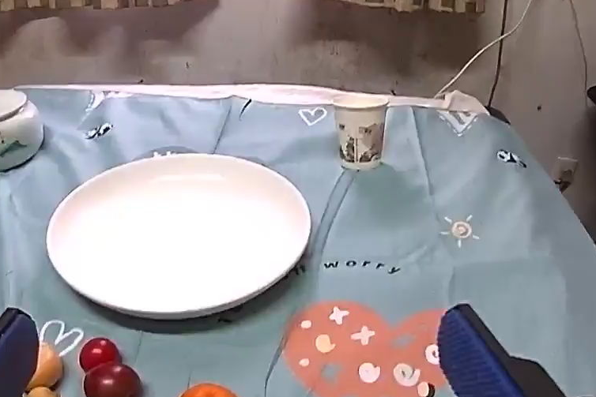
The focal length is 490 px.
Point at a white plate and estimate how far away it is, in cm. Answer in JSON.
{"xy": [181, 236], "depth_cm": 48.6}
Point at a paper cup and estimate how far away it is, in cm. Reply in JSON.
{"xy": [361, 115], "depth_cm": 57.6}
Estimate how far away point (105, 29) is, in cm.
127.5
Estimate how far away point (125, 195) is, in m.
0.54
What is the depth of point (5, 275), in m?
0.43
